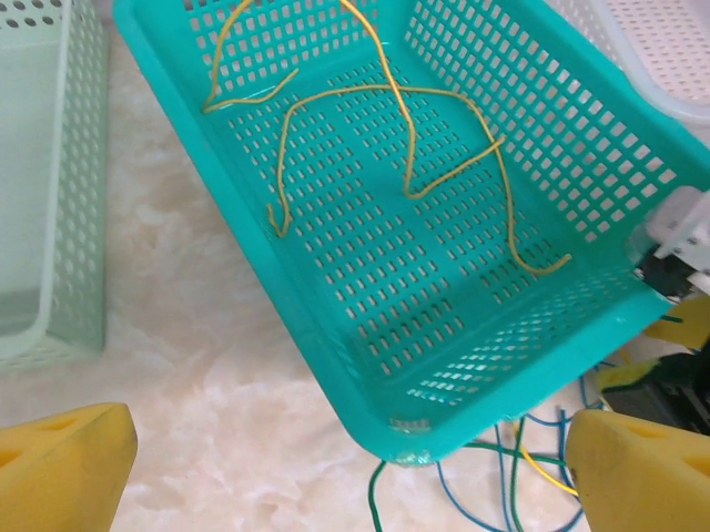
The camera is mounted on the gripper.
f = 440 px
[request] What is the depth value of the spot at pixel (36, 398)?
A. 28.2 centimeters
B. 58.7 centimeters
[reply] A
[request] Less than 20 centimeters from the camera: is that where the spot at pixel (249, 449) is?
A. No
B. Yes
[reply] A
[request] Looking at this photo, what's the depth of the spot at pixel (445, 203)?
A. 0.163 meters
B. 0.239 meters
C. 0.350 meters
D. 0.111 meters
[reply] C
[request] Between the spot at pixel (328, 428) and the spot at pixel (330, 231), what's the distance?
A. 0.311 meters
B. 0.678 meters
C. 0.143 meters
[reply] C
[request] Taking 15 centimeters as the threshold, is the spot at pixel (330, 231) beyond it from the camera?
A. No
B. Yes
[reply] B
